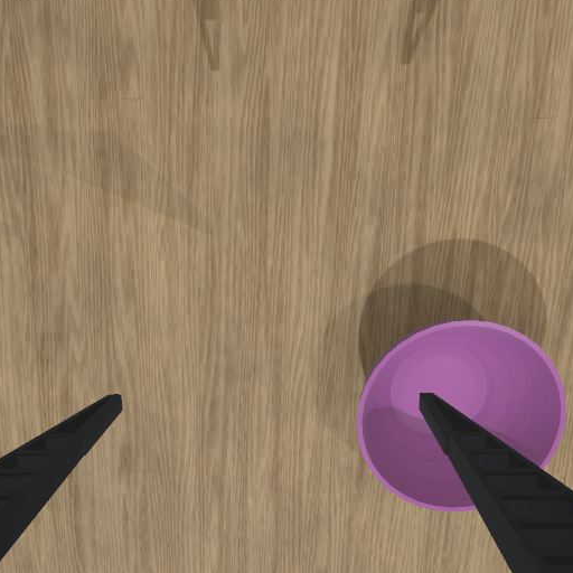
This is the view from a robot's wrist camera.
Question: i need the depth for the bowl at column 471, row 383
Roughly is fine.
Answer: 30 cm

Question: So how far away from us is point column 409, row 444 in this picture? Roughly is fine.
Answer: 30 cm

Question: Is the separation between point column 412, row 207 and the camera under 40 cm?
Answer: yep

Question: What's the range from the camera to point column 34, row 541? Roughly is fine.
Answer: 33 cm

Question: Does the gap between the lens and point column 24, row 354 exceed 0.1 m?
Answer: yep

